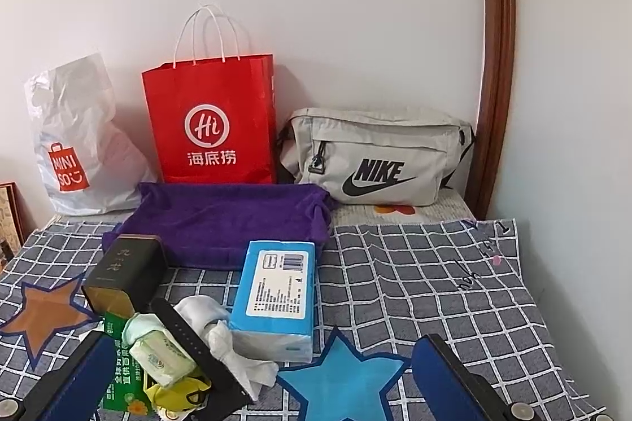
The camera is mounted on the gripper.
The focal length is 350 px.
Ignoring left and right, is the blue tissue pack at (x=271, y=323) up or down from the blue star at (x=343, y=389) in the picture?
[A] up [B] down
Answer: A
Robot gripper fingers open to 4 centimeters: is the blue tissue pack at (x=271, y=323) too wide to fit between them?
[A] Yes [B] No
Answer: A
